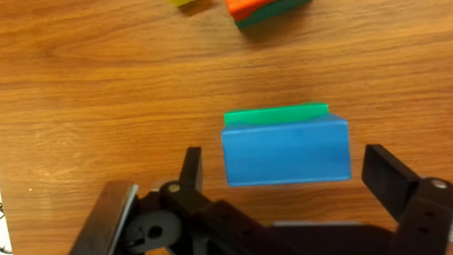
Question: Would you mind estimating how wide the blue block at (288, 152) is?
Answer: Around 1.3 in

